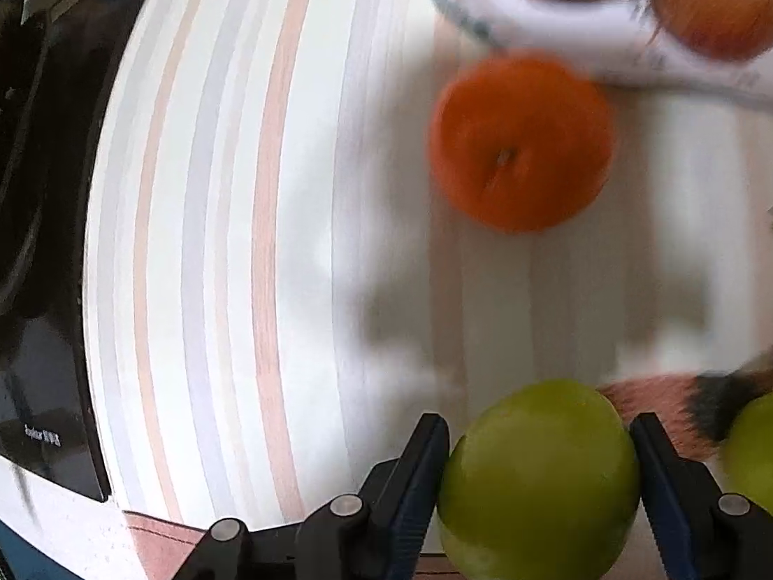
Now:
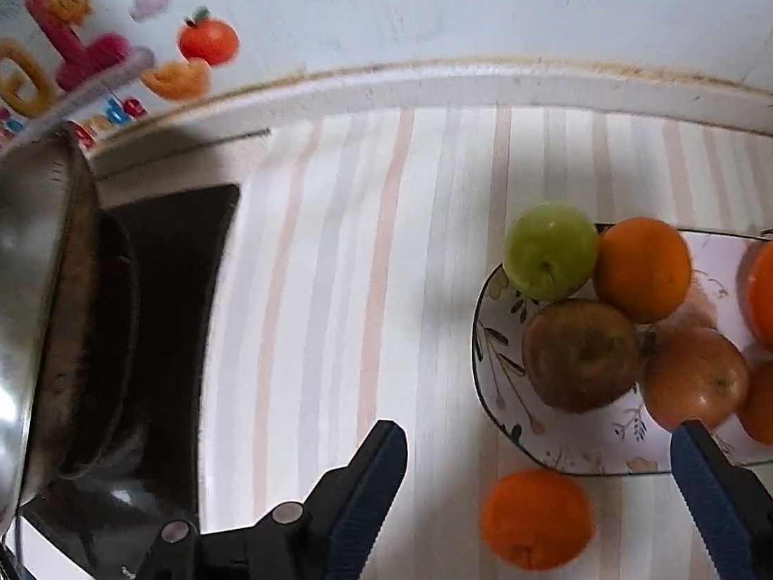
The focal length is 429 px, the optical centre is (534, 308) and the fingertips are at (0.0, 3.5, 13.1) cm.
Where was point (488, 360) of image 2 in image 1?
out of view
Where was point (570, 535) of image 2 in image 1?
[580, 143]
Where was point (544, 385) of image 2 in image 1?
out of view
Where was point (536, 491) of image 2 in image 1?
[516, 74]
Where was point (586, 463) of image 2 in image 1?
[590, 71]
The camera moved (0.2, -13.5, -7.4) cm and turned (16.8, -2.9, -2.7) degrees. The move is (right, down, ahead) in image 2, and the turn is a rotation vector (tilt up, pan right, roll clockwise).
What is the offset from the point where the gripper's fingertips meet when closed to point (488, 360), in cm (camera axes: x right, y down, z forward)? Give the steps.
Same point in image 1: out of view, so can't triangulate
Depth by eye ~ 25.2 cm
Right of the camera = (x - centre x) * depth / focal length = (488 - 534) * 25.2 / 429 = -2.7 cm
Down from the camera = (y - centre y) * depth / focal length = (360 - 308) * 25.2 / 429 = 3.1 cm
From the fingertips = (right, down, depth) - fingertips = (-2.7, 3.1, 25.2) - (0.0, 3.5, 13.1) = (-2.7, -0.4, 12.1) cm
Would closing now pinch that exact spot? no
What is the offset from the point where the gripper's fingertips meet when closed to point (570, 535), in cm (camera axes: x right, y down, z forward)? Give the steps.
Same point in image 1: (580, 143)
Lens distortion: too large to triangulate
Depth by eye ~ 20.5 cm
Right of the camera ~ 1.9 cm
Down from the camera ~ 12.1 cm
From the fingertips = (right, down, depth) - fingertips = (1.9, 12.1, 20.5) - (0.0, 3.5, 13.1) = (1.9, 8.6, 7.4) cm
Would closing now pinch that exact spot? no
